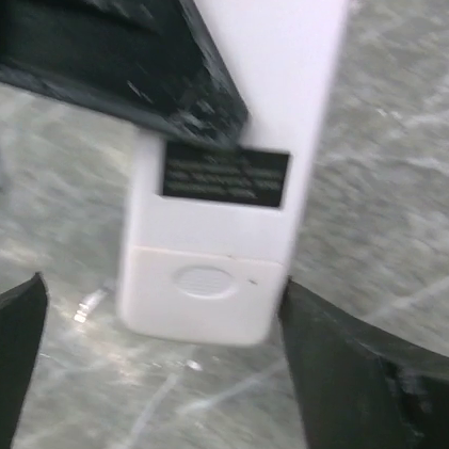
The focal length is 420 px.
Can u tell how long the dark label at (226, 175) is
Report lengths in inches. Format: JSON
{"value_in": 1.4}
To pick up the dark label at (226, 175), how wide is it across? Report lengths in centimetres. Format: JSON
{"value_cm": 1.4}
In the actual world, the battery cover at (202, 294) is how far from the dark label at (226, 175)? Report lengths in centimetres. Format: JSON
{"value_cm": 3.9}
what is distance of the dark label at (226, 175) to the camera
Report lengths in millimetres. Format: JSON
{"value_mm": 120}
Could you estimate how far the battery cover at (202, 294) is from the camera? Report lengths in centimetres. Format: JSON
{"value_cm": 13.3}
